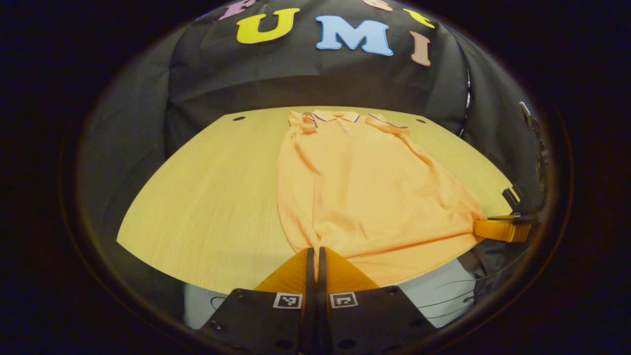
farther target (the spot at pixel 418,93, the spot at pixel 421,256) = the spot at pixel 418,93
distance from camera to the spot at pixel 213,137 = 17.1 inches
the spot at pixel 240,130 camera depth = 18.5 inches
